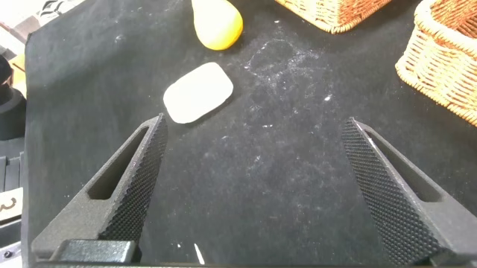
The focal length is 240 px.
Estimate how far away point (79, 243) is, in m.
0.07
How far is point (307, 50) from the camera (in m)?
0.31
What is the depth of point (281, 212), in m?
0.22
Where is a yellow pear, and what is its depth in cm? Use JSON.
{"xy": [218, 17], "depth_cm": 32.7}
